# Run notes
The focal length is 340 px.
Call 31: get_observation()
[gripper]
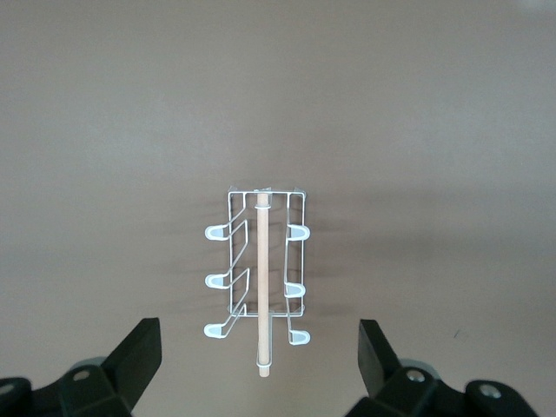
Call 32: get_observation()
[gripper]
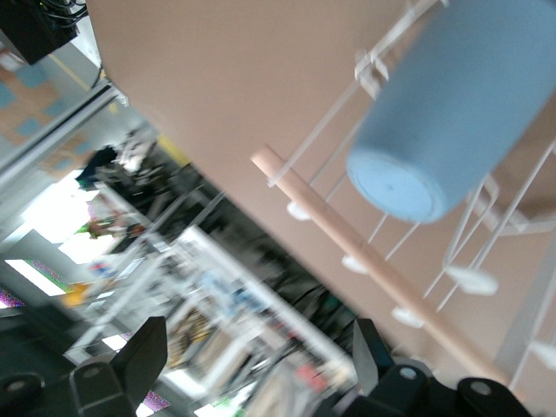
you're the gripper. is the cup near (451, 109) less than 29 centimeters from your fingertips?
Yes
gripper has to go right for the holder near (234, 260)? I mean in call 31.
No
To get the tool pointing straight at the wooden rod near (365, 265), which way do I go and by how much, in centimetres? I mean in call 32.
I'd say 6.4 centimeters to the right and 2.5 centimeters up.
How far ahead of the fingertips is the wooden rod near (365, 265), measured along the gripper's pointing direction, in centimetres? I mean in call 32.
4.9 centimeters from the fingertips.
